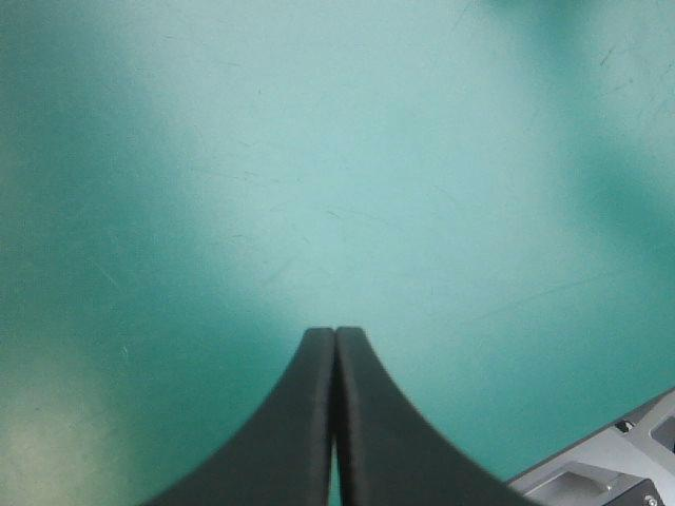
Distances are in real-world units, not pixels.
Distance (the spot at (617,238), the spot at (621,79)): 12.2 centimeters.
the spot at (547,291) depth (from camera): 35.4 centimeters.
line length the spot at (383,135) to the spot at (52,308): 23.6 centimeters.
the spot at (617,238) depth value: 36.8 centimeters.
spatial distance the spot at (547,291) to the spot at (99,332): 28.8 centimeters.
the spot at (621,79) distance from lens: 39.3 centimeters.
